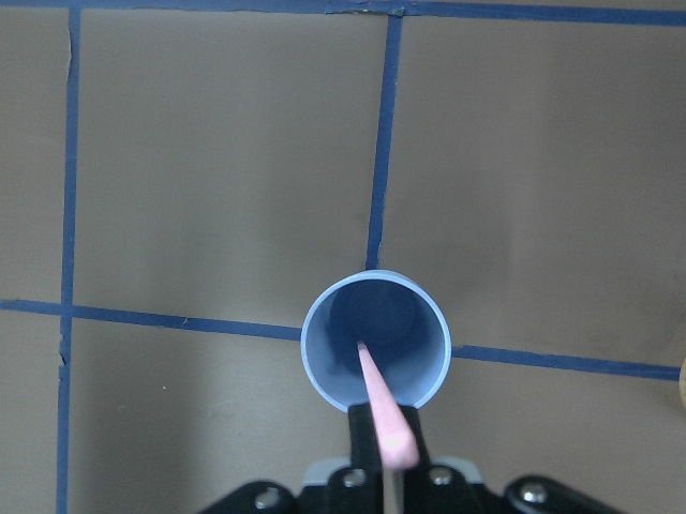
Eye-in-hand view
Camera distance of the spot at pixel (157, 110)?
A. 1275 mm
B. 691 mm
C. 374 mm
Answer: C. 374 mm
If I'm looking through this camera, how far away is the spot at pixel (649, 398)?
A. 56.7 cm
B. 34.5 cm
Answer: B. 34.5 cm
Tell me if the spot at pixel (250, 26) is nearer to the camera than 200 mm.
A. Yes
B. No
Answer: B. No
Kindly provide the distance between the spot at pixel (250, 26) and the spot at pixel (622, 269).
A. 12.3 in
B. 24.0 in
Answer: A. 12.3 in
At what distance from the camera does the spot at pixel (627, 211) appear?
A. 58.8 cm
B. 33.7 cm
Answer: B. 33.7 cm
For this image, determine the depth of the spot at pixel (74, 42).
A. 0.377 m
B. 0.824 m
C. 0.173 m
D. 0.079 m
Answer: A. 0.377 m
